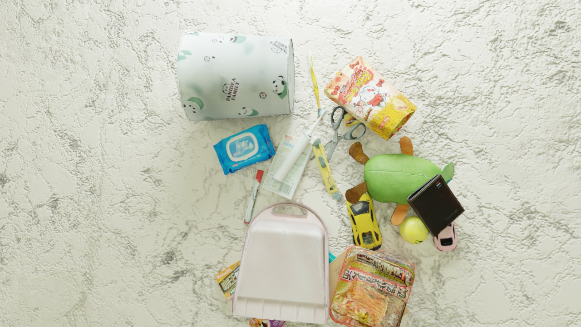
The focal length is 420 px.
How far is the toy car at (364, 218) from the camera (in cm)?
102.6
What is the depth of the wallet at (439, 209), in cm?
95.0
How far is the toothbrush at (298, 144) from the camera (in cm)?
104.9
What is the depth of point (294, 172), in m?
1.065
